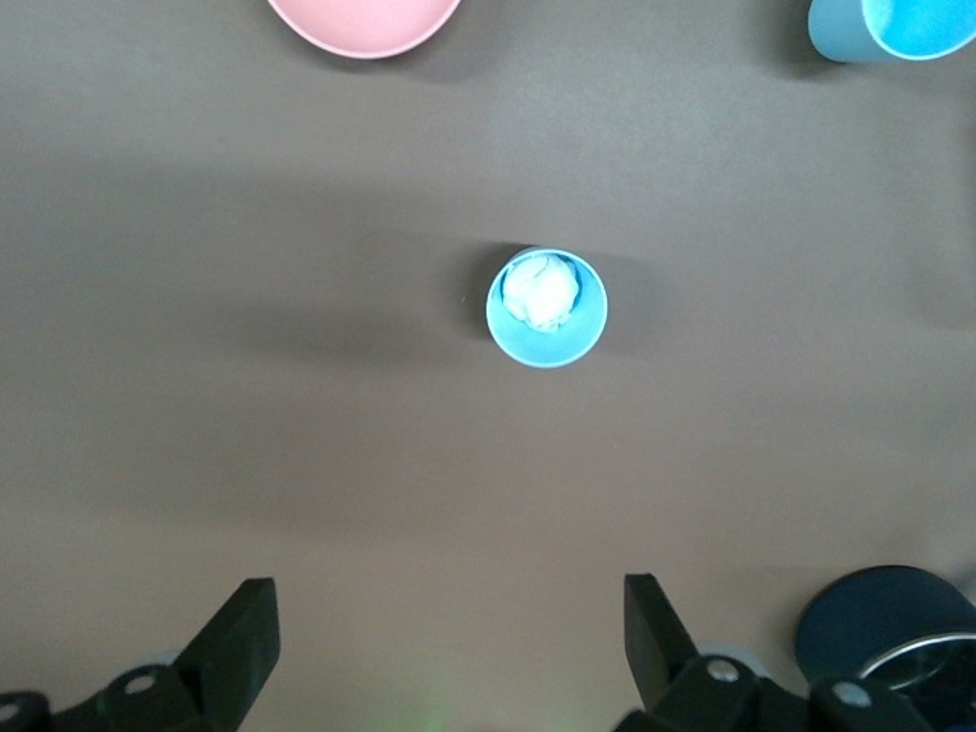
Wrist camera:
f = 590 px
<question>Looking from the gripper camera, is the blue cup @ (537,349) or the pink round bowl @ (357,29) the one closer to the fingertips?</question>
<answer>blue cup</answer>
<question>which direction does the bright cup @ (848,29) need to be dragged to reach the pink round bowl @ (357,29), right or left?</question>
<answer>left</answer>
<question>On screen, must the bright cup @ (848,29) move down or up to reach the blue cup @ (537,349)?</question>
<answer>down</answer>
